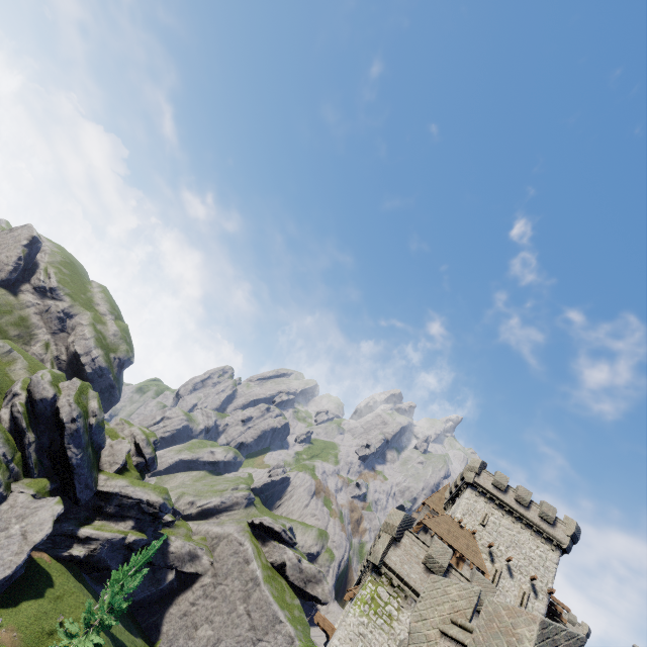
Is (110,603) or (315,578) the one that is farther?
(315,578)

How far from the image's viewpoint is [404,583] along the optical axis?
21422 millimetres

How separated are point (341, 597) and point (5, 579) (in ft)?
222

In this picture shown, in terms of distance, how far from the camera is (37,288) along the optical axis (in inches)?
2574

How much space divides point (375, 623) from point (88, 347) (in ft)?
227

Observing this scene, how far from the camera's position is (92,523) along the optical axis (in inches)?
1794

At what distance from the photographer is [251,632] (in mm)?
46094

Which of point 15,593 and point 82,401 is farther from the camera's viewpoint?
point 82,401

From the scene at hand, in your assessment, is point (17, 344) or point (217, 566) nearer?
point (217, 566)

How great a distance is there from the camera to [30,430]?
42.6 metres

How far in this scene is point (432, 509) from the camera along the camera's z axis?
47.4m

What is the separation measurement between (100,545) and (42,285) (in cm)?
5118

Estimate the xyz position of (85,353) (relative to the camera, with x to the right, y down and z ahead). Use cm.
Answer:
(-4756, 596, 6462)

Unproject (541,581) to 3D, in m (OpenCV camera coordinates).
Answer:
(21.22, 25.16, 31.52)

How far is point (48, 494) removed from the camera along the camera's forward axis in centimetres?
4181

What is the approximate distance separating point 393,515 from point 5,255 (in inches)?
3244

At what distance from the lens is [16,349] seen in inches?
2098

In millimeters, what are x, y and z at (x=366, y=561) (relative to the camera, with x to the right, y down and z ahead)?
(4227, 23424, 31828)

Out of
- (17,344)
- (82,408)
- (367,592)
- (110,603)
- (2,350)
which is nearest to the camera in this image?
(367,592)

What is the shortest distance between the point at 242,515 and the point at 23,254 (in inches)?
2786

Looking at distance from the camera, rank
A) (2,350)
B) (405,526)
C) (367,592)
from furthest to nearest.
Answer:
(2,350) > (405,526) > (367,592)

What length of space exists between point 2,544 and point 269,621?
34.9m

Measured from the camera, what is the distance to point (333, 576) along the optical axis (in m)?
70.7
